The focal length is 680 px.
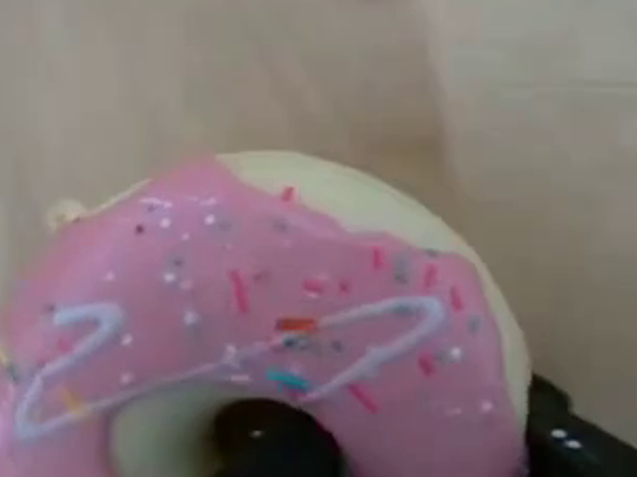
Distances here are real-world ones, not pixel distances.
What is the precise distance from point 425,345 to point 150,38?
66mm

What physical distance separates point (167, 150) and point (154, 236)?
0.033 metres

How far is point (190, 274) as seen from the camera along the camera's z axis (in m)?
0.080

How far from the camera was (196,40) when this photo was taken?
0.108m

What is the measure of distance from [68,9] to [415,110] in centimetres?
5.7

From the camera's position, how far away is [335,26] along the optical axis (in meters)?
0.103

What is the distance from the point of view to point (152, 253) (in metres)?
0.081

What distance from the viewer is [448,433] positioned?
78 millimetres

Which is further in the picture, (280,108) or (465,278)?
(280,108)

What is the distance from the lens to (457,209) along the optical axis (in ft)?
0.336

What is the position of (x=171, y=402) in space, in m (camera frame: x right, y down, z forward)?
(-0.018, 0.020, 0.085)

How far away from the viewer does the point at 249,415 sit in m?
0.089

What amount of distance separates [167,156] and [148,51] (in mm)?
16

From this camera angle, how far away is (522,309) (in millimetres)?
102

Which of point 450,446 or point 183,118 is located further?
point 183,118

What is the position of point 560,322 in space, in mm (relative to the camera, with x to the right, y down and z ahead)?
(37, 13, 101)
